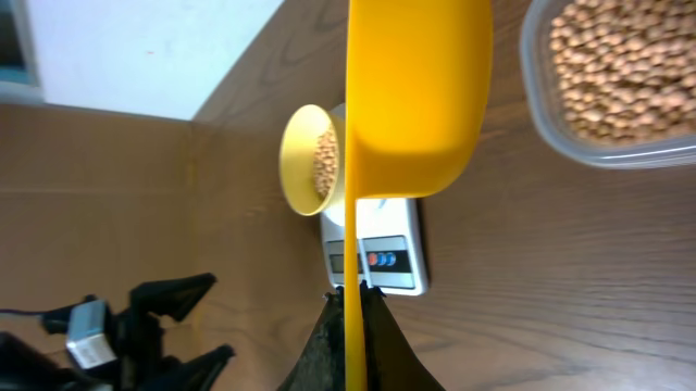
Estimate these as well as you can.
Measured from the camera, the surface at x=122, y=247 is 92.8cm away.
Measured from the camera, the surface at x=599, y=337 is 23.9cm away.
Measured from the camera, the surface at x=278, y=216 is 61.2cm away.
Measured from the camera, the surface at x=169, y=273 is 98.4cm away.
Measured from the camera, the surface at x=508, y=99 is 29.1cm away.
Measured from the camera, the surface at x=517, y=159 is 28.5cm away.
